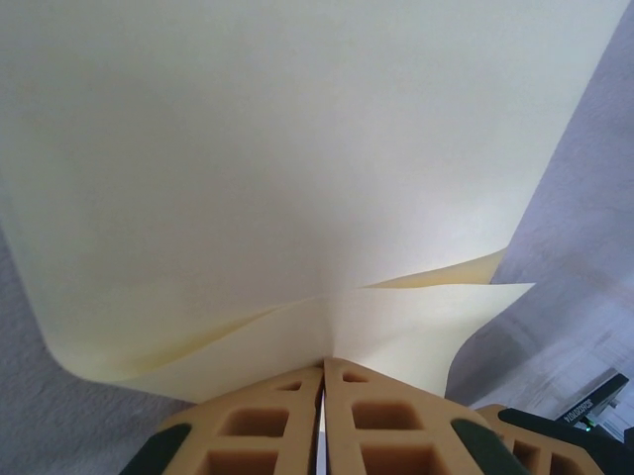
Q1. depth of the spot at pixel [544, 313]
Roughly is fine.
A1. 16 cm

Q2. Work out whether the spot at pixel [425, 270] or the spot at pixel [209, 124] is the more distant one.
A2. the spot at pixel [425, 270]

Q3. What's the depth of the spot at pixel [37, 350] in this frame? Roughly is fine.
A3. 5 cm

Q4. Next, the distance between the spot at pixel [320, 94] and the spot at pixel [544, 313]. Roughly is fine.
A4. 15 cm

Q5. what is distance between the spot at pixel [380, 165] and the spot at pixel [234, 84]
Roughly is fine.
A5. 3 cm

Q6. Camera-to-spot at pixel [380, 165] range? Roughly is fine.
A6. 7 cm

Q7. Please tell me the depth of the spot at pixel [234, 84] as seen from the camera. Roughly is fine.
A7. 5 cm

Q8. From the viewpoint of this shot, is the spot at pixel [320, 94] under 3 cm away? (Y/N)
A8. N

